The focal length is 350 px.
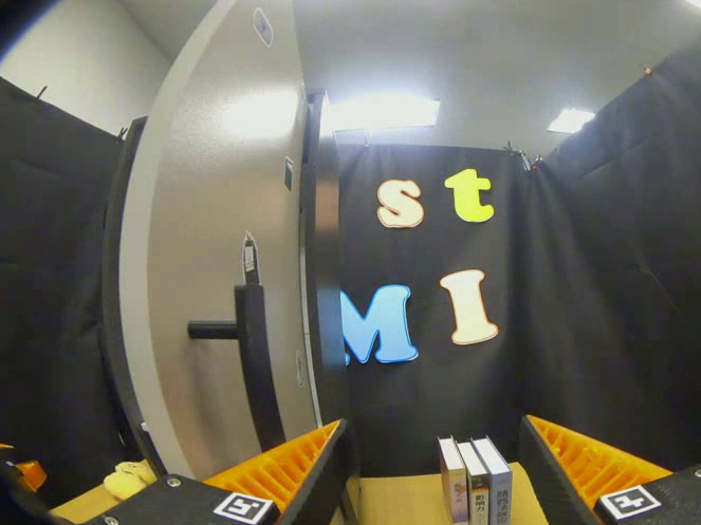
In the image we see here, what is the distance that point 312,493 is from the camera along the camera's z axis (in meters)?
0.09

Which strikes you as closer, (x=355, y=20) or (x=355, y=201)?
(x=355, y=201)

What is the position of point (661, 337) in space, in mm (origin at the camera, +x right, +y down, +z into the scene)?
(724, 207, 536)

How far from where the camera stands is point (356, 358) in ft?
3.58

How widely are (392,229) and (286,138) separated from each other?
2.972ft

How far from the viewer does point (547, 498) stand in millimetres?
78

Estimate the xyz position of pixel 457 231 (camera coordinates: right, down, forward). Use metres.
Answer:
(0.404, -0.135, 1.245)

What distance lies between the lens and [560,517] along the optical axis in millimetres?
61

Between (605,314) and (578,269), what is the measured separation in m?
0.21

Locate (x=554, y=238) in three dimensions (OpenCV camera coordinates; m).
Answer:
(0.734, -0.107, 1.070)

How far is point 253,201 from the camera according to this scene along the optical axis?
280 millimetres

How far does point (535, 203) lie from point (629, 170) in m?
0.55

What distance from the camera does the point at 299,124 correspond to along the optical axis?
0.46 m

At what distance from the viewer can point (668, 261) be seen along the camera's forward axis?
1.746 ft

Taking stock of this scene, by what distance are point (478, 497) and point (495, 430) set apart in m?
0.65

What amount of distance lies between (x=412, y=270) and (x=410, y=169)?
514 millimetres

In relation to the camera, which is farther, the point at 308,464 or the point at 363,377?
the point at 363,377

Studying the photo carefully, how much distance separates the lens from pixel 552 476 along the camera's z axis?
7.8 cm

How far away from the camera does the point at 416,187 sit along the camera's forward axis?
1329mm

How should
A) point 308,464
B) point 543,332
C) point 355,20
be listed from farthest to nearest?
point 355,20 → point 543,332 → point 308,464

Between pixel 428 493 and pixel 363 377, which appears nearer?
pixel 428 493

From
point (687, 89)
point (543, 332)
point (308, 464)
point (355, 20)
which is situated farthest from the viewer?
point (355, 20)

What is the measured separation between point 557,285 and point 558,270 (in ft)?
0.20
